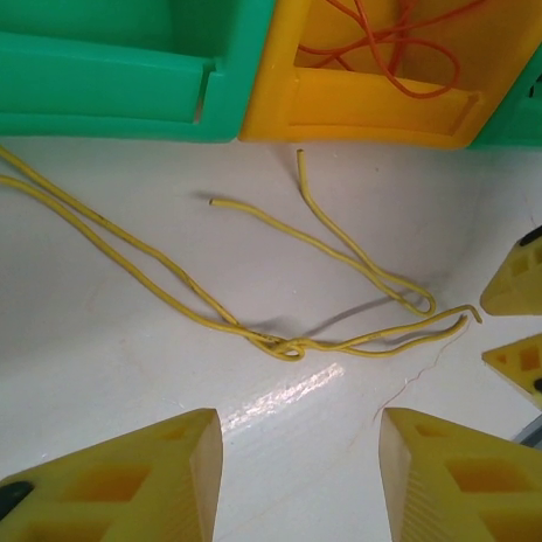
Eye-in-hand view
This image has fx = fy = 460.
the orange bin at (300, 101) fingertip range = 11.2 centimeters
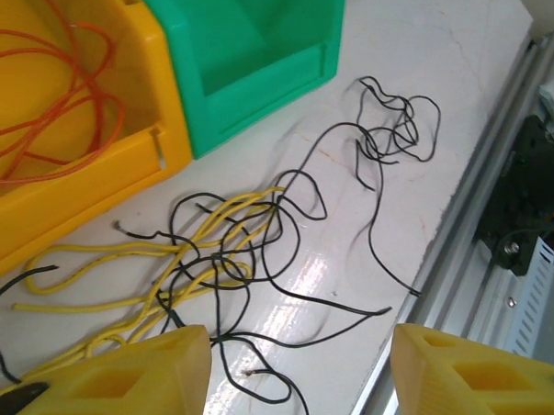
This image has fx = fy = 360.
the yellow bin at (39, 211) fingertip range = 11.2 centimeters
